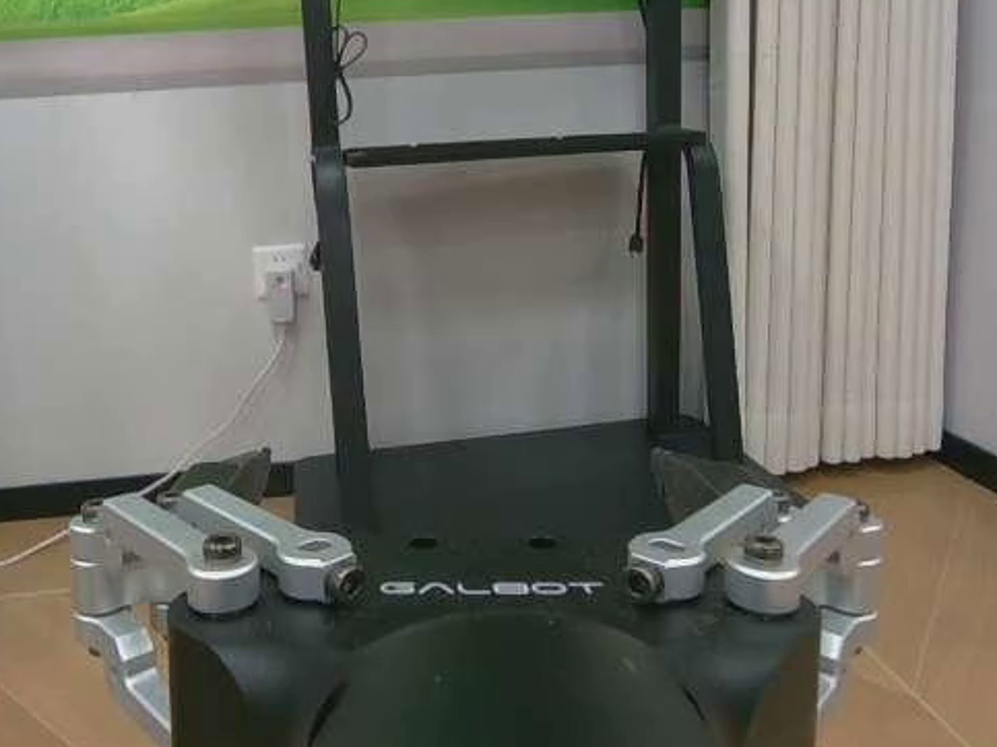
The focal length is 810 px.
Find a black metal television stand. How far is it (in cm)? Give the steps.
Pixel: (579, 479)
Edges: (312, 158), (713, 153)
Span in pixels = sqrt((713 - 312)^2 + (158 - 153)^2) = 401 px
Physical span: about 55.2 cm
Distance = focal length * physical span / span in pixels = 810 * 55.2 / 401 = 111.5 cm
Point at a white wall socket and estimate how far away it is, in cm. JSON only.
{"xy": [275, 258], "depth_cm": 131.0}
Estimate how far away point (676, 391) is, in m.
1.320
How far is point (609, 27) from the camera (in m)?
1.312
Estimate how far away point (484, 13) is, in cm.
128.2
